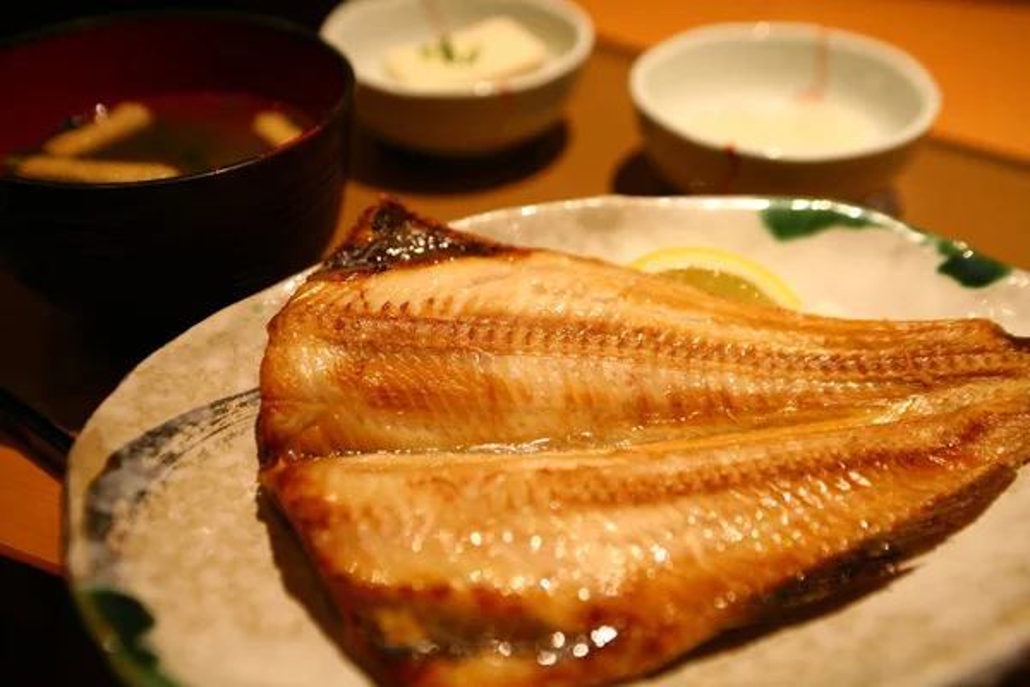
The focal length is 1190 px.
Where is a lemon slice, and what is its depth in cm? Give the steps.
Position in the image: (720, 273)
Endpoints: (634, 260), (800, 299)
Apparent span = √((800 - 634)² + (299 - 260)²) = 171 px
Real span ≈ 4.8 cm
Distance = focal length · real span / apparent span = 1190 · 4.8 / 171 = 33.4 cm
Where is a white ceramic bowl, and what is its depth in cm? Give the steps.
Position in the image: (768, 105)
Endpoints: (634, 102), (936, 115)
Apparent span = √((936 - 634)² + (115 - 102)²) = 302 px
Real span ≈ 10.5 cm
Distance = focal length · real span / apparent span = 1190 · 10.5 / 302 = 41.4 cm
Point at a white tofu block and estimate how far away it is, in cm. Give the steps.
Position in the image: (469, 55)
Endpoints: (387, 69), (543, 43)
Apparent span = √((543 - 387)² + (69 - 43)²) = 158 px
Real span ≈ 5.6 cm
Distance = focal length · real span / apparent span = 1190 · 5.6 / 158 = 42.2 cm
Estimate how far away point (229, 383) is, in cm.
29.7
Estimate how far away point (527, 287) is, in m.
0.294
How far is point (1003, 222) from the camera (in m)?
0.377
